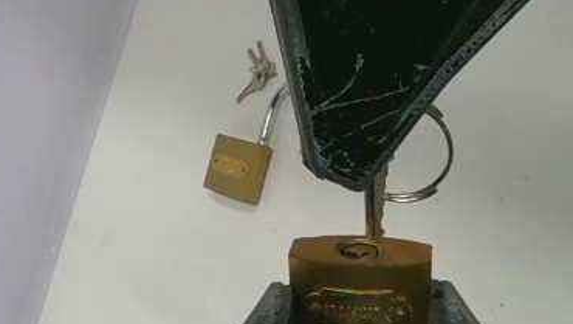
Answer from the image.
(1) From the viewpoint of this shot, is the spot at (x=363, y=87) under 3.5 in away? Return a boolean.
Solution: false
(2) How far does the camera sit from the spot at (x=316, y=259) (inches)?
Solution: 5.4 in.
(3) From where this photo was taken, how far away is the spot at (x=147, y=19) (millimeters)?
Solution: That's 777 mm.
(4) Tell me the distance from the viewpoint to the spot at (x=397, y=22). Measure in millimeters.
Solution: Somewhere near 114 mm.
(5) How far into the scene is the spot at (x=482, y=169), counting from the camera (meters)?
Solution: 0.427 m, roughly.
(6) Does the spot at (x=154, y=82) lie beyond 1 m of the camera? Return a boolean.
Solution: false
